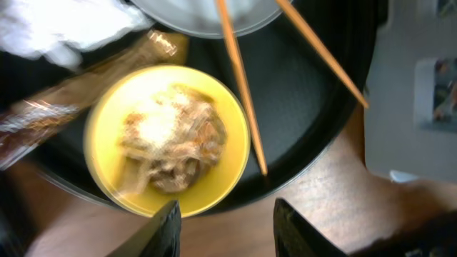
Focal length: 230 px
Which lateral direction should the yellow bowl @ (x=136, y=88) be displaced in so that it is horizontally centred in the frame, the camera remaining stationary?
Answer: right
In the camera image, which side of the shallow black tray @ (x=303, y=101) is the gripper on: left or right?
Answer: left
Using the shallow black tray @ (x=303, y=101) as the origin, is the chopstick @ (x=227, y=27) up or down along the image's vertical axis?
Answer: up
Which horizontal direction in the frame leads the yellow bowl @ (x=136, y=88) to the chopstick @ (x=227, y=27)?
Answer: right
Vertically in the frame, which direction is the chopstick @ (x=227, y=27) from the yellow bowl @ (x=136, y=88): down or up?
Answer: up
